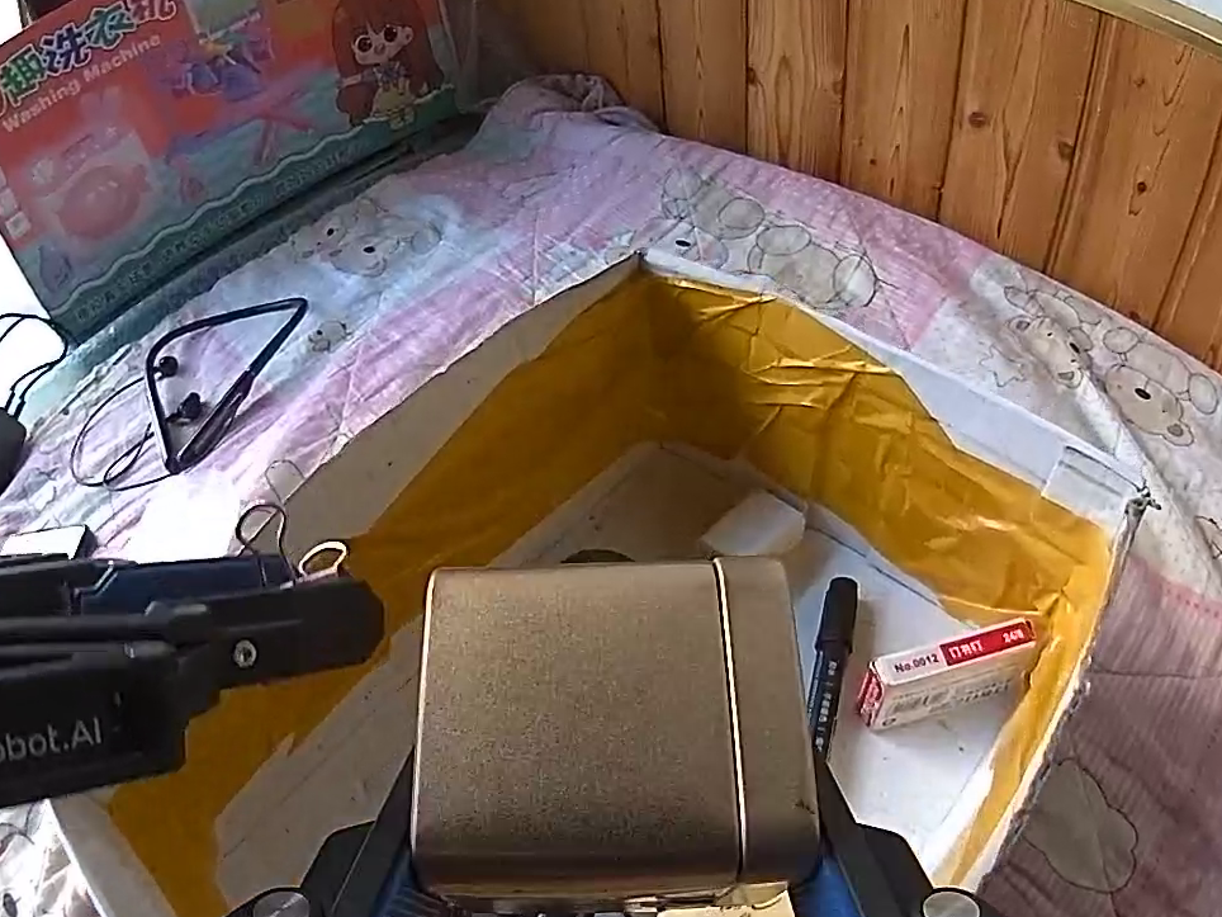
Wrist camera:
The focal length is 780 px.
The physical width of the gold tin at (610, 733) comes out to 0.05 m.
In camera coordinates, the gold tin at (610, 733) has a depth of 0.10 m.
